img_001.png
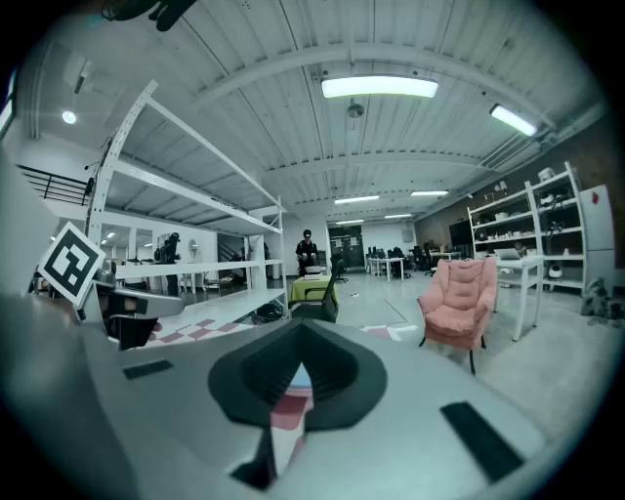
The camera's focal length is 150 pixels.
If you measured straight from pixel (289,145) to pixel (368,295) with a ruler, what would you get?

3.46m

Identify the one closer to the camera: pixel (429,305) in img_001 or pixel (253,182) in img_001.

pixel (429,305) in img_001

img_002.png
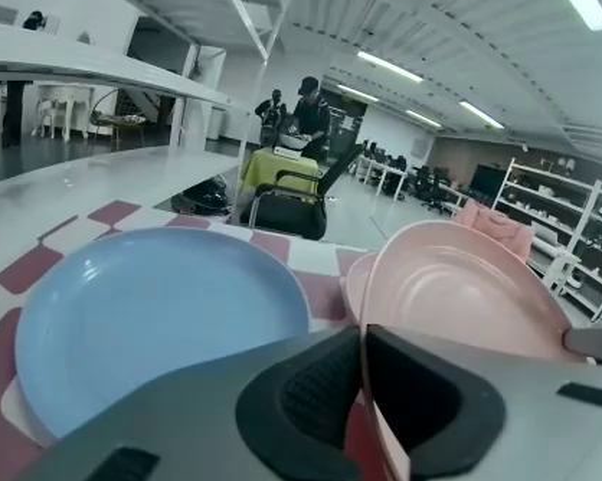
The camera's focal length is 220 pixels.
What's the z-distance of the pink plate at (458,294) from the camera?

0.15m

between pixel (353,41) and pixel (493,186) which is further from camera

pixel (493,186)

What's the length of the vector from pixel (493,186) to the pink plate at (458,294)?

5.50m

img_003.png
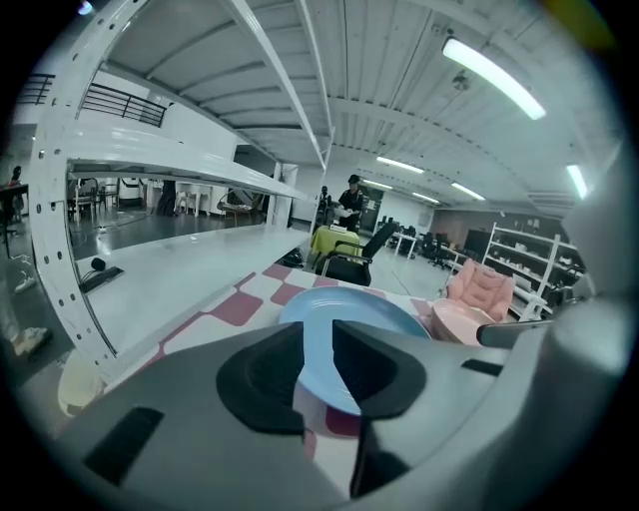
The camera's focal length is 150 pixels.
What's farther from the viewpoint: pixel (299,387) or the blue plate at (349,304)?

the blue plate at (349,304)

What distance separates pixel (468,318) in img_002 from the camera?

0.14m

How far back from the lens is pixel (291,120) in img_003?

0.71m

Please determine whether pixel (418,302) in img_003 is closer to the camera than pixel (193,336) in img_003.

no

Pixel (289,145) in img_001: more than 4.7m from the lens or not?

no

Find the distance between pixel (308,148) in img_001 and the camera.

2.28m

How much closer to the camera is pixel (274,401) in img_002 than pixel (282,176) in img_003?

1.74m

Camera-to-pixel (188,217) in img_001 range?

1.08m

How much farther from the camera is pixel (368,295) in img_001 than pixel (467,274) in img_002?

3.03m

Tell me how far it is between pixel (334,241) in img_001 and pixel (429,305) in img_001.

4.55m

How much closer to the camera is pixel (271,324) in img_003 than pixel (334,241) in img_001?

5.28m

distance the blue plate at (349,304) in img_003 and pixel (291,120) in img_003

0.99m

